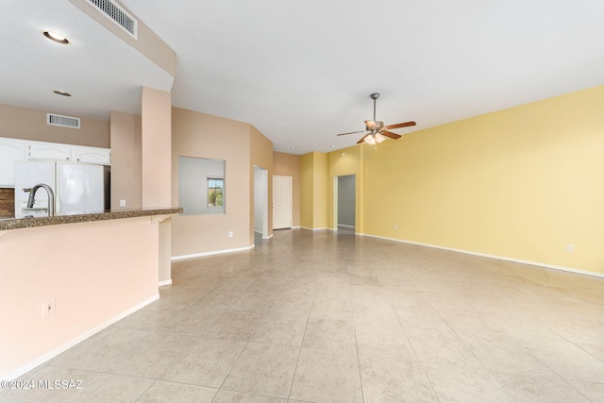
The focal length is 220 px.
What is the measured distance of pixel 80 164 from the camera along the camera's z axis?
12.3ft

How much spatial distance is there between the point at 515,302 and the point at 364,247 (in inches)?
119

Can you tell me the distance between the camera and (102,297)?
2053mm

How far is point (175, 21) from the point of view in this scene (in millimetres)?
2146

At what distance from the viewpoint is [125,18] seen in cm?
201

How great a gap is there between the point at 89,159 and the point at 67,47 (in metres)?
2.36

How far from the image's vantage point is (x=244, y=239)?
5.12m

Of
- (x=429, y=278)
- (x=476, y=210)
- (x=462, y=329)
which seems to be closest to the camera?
(x=462, y=329)

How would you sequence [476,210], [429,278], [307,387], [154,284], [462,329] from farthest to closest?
[476,210], [429,278], [154,284], [462,329], [307,387]

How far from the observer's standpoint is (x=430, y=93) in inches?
145

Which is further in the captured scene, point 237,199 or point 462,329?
point 237,199

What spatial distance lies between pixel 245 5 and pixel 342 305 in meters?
3.21

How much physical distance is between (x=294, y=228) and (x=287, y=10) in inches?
278

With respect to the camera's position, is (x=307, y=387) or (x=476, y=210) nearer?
(x=307, y=387)

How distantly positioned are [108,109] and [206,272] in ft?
10.7

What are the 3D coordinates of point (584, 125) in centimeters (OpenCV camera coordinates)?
(461, -125, 353)

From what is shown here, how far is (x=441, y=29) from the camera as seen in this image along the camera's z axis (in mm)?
2271

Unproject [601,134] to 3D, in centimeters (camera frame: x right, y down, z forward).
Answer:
(470, -105, 340)

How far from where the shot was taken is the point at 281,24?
219 cm

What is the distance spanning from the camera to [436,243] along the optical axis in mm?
5379

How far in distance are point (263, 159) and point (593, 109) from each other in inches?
249

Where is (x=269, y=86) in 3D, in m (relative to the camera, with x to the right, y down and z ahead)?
(-0.51, -1.82, 3.42)

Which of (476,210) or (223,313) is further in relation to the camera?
(476,210)
